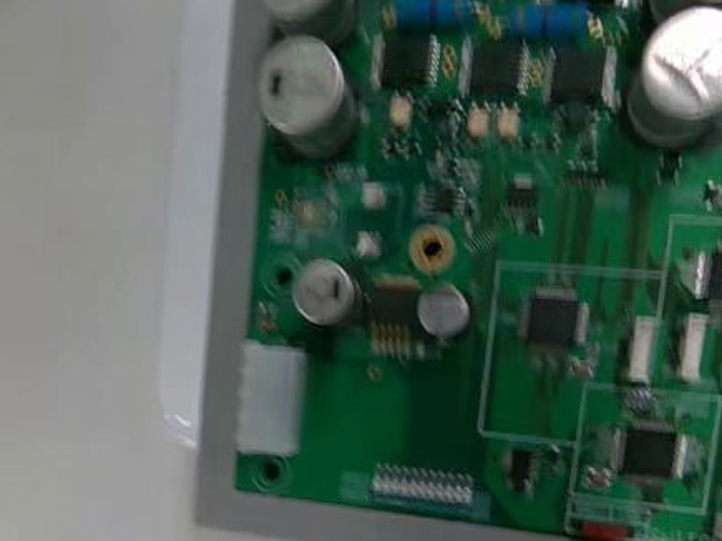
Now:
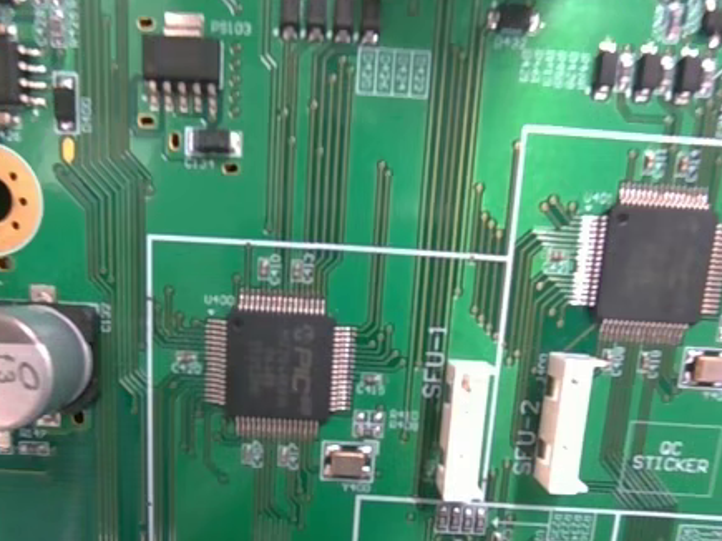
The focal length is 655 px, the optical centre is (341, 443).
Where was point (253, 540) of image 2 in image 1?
[532, 404]
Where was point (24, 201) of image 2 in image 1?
[446, 250]
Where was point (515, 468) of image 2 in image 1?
[665, 373]
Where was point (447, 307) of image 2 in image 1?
[633, 296]
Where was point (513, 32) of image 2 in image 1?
[667, 180]
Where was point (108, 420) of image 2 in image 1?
[470, 345]
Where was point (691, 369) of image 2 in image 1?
out of view
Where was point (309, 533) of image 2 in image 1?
[560, 402]
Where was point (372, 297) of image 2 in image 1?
[598, 291]
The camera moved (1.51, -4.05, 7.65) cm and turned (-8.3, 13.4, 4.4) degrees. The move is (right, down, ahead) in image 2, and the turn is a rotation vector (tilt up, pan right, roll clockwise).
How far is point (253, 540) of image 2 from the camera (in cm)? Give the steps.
In image 1: (532, 404)
Lens distortion: small
Without the rotation = (532, 404) rotated by (8.3, -13.4, -4.4) degrees = (369, 302)
Disparity in y = 302 - 540 = -238 px
Pixels from centre = 302 - 443 = -141 px
Depth = (focal length × move down - pixels from centre × move ahead) / disparity = (655 × (-4.05) - (-141) × 7.65) / (-238) = (-2652.75 - (-1078.65)) / (-238) = -1574.1 / (-238) = 6.6 cm
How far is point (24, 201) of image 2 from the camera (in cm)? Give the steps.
In image 1: (446, 250)
Lens distortion: small
Without the rotation = (446, 250) rotated by (8.3, -13.4, -4.4) degrees = (274, 141)
Disparity in x = 274 - 24 = 250 px
Pixels from centre = 274 - 341 = -67 px
Depth = (focal length × move right - pixels from centre × move ahead) / disparity = (655 × 1.51 - (-67) × 7.65) / 250 = (989.05 - (-512.55)) / 250 = 1501.6 / 250 = 6.0 cm
